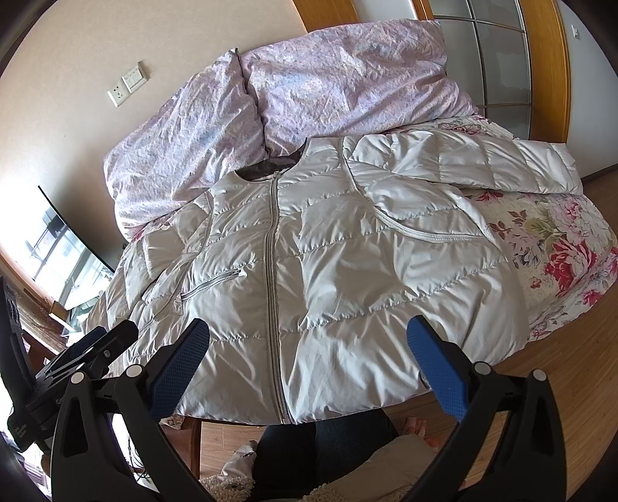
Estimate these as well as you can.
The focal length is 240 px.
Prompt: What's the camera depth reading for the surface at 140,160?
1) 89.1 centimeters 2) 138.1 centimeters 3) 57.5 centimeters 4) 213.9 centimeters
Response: 3)

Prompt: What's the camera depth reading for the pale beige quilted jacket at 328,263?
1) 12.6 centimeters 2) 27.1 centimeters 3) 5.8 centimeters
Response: 2)

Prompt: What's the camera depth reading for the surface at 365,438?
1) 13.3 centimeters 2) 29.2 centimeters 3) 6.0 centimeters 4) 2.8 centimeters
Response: 2)

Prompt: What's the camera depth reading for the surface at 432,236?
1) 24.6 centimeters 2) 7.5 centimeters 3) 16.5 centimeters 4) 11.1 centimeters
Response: 1)

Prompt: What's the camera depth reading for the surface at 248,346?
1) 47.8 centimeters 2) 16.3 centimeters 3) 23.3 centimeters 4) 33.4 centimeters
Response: 3)

